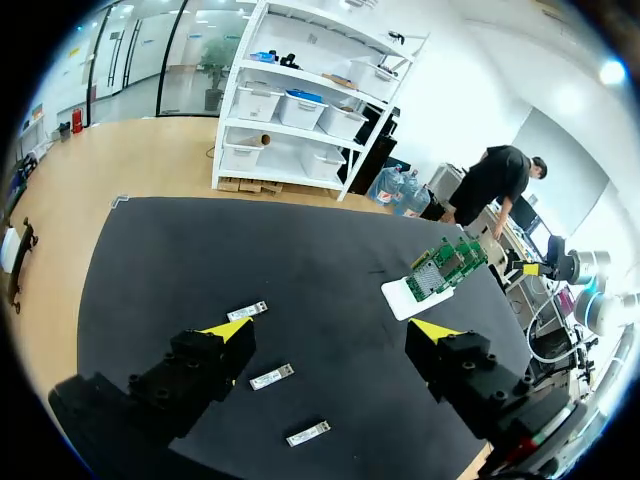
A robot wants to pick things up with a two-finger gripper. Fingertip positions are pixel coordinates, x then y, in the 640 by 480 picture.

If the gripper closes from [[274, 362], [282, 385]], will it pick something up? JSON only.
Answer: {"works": true}

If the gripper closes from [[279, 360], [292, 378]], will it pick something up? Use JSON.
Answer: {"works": true}

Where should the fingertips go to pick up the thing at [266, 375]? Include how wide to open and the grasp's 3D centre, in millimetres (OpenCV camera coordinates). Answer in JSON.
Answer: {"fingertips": [[264, 364], [278, 389]], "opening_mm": 36, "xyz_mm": [-72, 164, 215]}

